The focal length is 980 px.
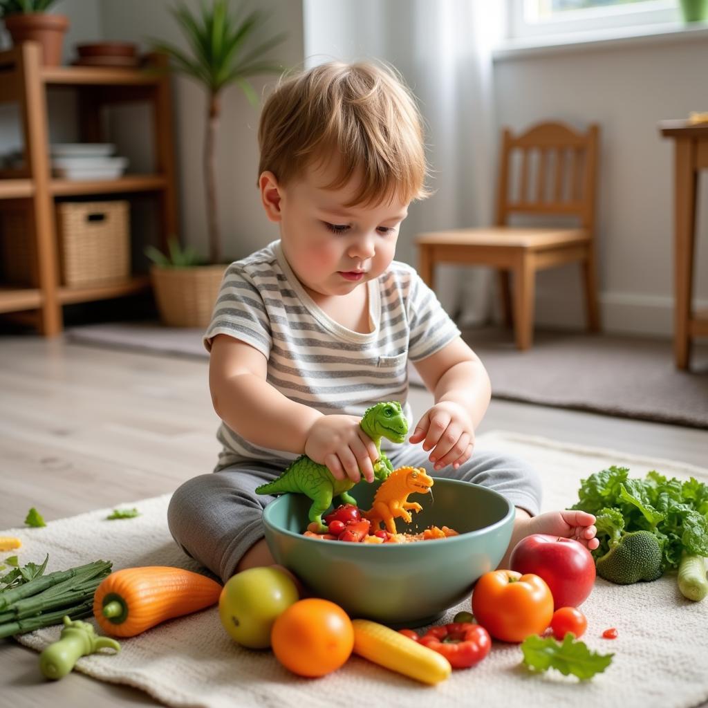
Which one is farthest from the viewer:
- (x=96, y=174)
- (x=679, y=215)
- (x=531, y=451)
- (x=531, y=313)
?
(x=96, y=174)

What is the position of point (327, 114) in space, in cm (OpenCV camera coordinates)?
(-3, -27, 110)

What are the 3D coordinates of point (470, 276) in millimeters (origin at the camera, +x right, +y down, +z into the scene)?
(377, -252, 3176)

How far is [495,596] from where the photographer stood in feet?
3.11

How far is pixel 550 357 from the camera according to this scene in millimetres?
2582

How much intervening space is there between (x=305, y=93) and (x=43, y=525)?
67cm

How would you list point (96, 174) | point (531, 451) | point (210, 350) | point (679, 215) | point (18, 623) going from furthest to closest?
point (96, 174), point (679, 215), point (531, 451), point (210, 350), point (18, 623)

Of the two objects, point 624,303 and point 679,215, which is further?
point 624,303

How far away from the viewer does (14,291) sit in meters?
3.10

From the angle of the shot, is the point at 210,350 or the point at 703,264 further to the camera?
the point at 703,264

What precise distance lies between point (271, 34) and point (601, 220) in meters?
1.21

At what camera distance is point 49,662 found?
91cm

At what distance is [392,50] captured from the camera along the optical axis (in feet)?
10.1

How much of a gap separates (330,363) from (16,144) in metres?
2.66

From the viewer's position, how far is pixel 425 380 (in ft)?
4.40

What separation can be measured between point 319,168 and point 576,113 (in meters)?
2.06

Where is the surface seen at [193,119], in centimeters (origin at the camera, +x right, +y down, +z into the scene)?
(-57, -83, 349)

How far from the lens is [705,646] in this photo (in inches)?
37.5

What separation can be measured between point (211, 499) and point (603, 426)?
1.00 m

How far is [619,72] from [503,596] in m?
2.26

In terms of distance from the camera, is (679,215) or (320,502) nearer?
(320,502)

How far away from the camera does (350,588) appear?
0.93m

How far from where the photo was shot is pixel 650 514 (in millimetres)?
1139
